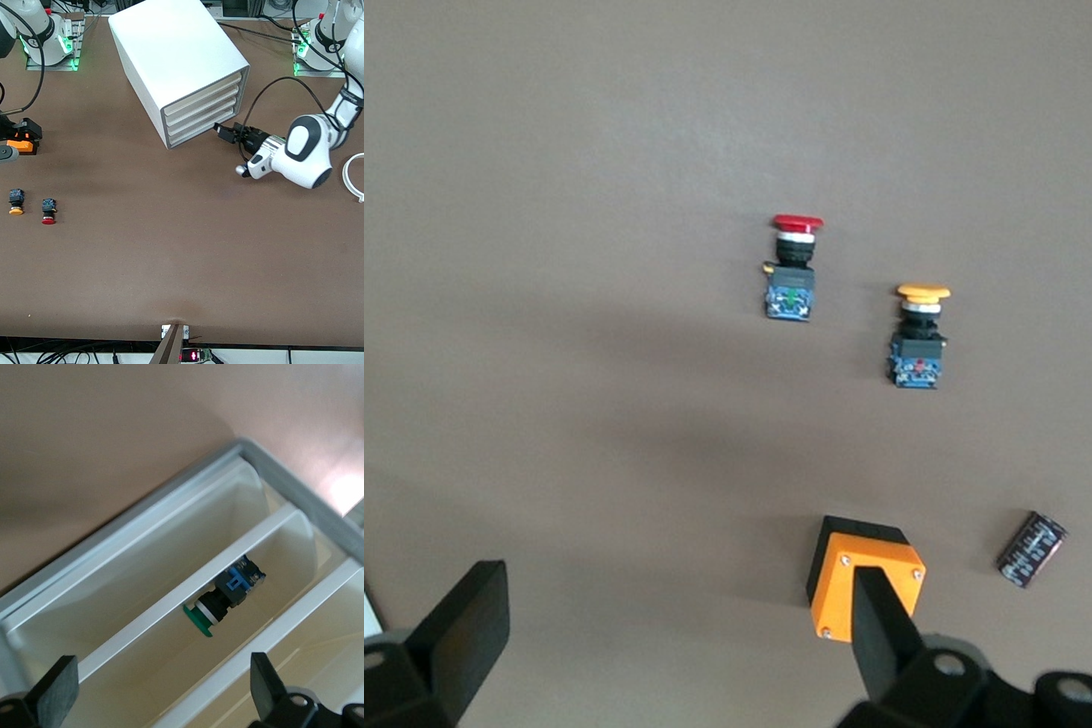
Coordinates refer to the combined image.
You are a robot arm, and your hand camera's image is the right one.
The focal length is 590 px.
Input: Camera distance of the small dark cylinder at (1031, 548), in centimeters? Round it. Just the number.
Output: 50
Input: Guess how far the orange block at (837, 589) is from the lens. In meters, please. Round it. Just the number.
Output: 0.46
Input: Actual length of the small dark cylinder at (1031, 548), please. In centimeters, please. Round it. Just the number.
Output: 6
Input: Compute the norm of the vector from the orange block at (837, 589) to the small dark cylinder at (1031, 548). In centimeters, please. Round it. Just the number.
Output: 18
